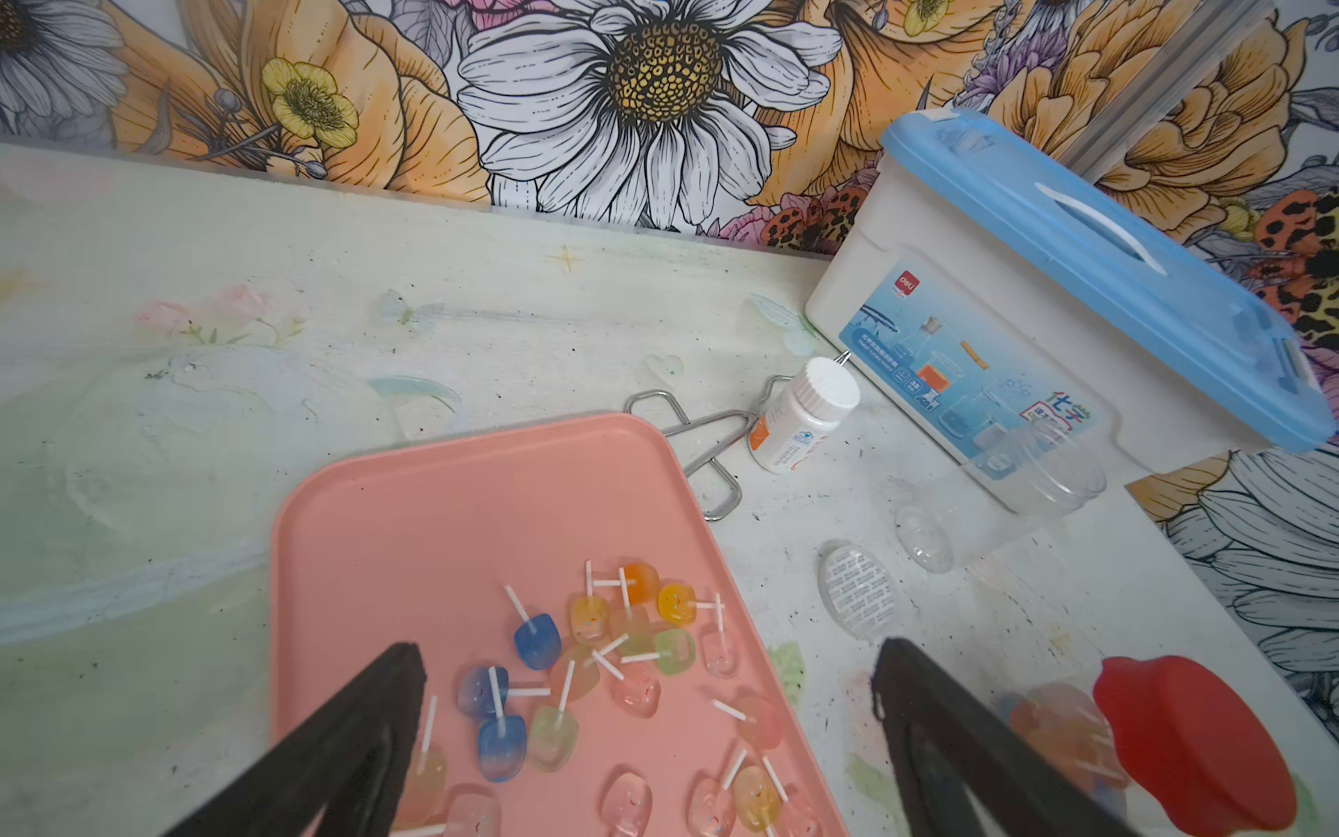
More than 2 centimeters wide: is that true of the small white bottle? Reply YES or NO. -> YES
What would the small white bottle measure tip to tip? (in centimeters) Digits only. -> 9.1
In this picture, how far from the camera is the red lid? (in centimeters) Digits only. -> 21.3
